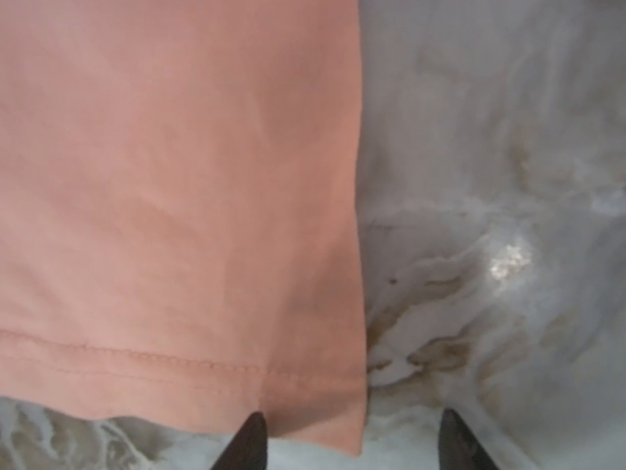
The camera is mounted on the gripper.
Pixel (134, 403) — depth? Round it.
about 11 cm

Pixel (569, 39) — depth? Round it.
about 6 cm

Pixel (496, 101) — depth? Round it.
about 7 cm

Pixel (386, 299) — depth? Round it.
about 9 cm

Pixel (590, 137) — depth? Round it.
about 7 cm

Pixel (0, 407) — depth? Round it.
about 13 cm

